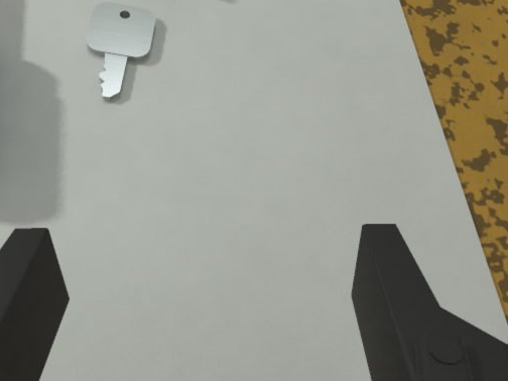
Q: State the distance between the gripper fingertips and the key.
A: 11.8 cm
Q: Are the gripper and the spot at (330,107) aligned to within 2 cm? Answer yes or no.
A: No
Q: Along the approach direction, how far must the gripper still advance to reach the spot at (465,54)?
A: 14.1 cm
